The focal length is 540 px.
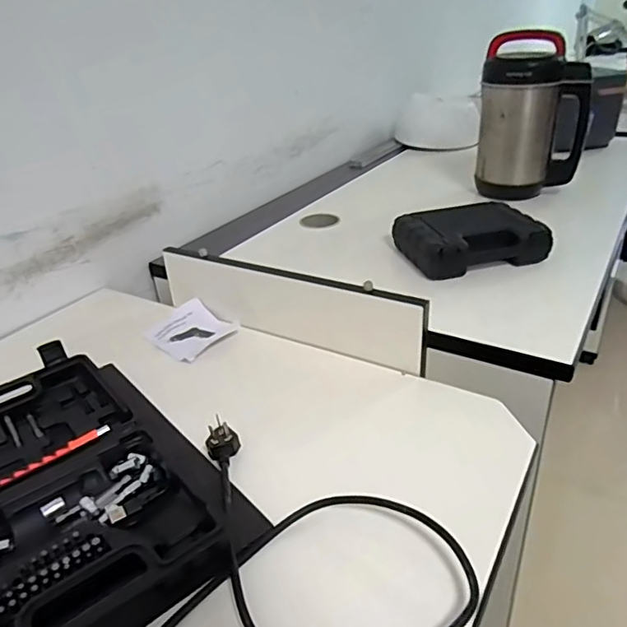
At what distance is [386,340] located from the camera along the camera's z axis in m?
0.717

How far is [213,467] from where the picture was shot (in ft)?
1.631

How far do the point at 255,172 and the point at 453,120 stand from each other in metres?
0.645

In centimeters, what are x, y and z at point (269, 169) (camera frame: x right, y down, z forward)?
(-9.2, -30.0, 113.0)

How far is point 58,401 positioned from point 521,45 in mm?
951

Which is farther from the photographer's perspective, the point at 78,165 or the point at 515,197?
the point at 515,197

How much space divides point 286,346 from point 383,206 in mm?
499

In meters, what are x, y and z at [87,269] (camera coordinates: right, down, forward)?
(-0.344, -0.067, 0.823)

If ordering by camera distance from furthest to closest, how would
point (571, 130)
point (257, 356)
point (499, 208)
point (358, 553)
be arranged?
point (571, 130), point (499, 208), point (257, 356), point (358, 553)

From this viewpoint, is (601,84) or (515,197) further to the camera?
(601,84)

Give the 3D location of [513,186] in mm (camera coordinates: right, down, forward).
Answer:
(383, -243, 1033)

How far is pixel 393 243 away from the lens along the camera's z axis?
0.901m

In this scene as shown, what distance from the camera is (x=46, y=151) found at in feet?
2.459

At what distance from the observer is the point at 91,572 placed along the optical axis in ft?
1.263

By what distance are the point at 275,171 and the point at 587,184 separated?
0.824m

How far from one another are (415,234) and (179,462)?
1.623 feet

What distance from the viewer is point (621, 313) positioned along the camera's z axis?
186.6 centimetres

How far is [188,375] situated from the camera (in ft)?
2.096

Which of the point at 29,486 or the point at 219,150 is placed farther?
the point at 219,150

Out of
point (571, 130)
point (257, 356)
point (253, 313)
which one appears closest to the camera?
point (257, 356)

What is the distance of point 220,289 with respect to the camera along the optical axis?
0.734 metres

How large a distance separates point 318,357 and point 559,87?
2.291ft

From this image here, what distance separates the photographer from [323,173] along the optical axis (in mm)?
1261
